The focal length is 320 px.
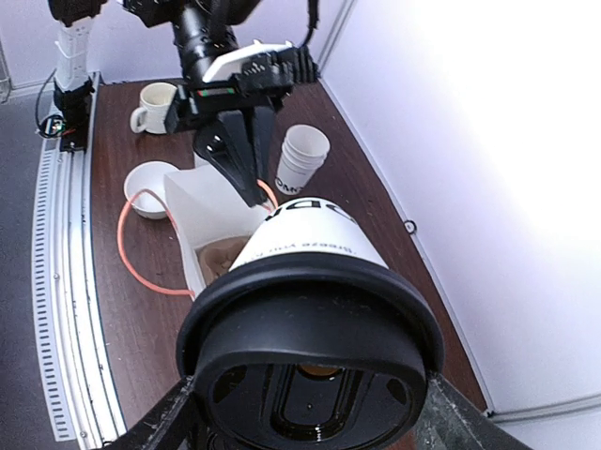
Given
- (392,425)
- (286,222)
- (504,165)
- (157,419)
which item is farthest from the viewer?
(504,165)

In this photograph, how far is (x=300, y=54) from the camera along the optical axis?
174 mm

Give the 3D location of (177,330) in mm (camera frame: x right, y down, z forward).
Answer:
(-212, 180, 483)

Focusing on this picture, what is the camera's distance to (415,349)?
0.080 m

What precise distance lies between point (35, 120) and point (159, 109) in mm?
357

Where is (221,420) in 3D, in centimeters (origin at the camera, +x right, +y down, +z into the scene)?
(-2.5, 6.0, 8.1)

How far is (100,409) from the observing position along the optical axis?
367 mm

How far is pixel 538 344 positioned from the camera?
19.90 inches

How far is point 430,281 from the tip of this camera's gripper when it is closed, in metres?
0.700

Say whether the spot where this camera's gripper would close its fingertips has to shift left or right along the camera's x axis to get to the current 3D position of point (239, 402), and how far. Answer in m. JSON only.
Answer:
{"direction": "left", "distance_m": 0.020}

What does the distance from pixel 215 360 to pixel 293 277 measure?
0.095 ft

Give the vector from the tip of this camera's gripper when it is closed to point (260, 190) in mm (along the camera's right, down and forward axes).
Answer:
(-38, -80, 163)

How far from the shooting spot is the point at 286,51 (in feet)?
0.556

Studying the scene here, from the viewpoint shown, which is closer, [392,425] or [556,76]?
[392,425]

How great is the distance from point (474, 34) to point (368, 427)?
2.402 ft

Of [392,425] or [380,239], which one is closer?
[392,425]

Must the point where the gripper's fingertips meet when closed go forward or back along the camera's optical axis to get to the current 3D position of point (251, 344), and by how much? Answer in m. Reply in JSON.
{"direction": "back", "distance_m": 0.023}

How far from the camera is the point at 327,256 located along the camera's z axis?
83 millimetres

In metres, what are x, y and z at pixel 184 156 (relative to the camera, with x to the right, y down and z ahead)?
(-0.270, -0.150, 0.670)

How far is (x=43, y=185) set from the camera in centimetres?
50.7

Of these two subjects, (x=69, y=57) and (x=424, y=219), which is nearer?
(x=69, y=57)

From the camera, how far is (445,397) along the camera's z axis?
0.069 meters

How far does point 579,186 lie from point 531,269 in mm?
195

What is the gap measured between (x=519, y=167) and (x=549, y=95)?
15.6 cm

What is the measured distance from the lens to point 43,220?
476 millimetres

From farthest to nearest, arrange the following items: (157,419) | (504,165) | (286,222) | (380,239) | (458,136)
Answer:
(380,239) > (458,136) > (504,165) > (286,222) > (157,419)

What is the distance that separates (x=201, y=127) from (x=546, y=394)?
0.787 meters
